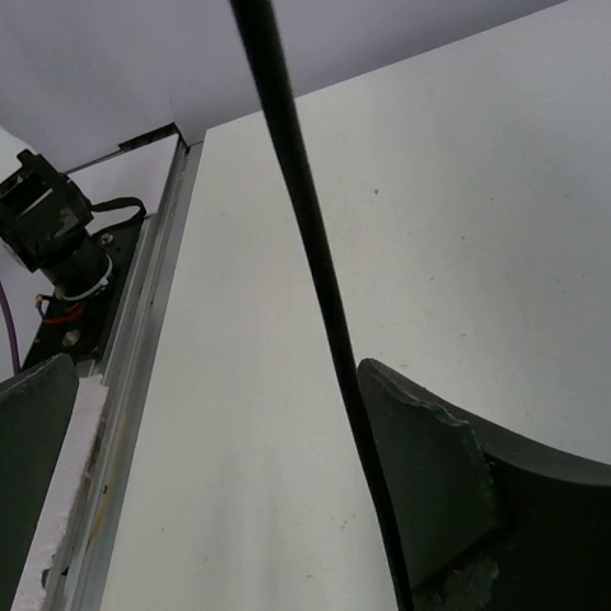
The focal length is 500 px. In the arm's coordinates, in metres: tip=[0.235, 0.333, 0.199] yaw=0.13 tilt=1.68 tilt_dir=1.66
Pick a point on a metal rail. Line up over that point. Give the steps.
Metal rail: pixel (147, 318)
Spot straight below the gripper: (341, 568)
Error right in the picture ≈ -0.155 m
Error up in the picture ≈ 0.247 m
Picture right, in the arm's axes = (cos(yaw), sin(yaw)) = (cos(0.13), sin(0.13)) = (0.992, 0.130)
Picture up, in the arm's axes = (-sin(yaw), cos(yaw)) = (-0.130, 0.992)
Move = error right × picture right + error up × picture up = -0.155 × (0.992, 0.130) + 0.247 × (-0.130, 0.992) = (-0.186, 0.225) m
New position = tip + move = (0.235, 0.333) + (-0.186, 0.225) = (0.049, 0.558) m
Length of the move = √((-0.186)² + 0.225²) = 0.292 m
Lined up to begin with (within 0.02 m)? 0.292 ≥ 0.02, so no
